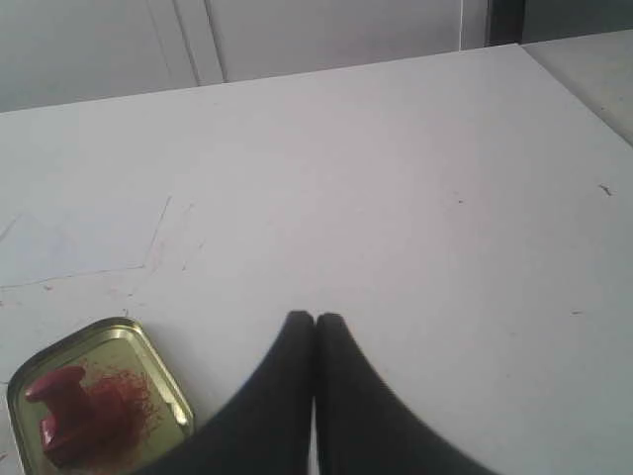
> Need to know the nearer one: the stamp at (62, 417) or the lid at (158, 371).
stamp
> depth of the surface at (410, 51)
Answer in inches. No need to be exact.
35
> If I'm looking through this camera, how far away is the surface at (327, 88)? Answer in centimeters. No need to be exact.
64
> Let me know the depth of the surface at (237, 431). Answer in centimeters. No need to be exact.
7
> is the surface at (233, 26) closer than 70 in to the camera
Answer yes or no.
Yes
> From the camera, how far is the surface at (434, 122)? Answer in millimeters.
533
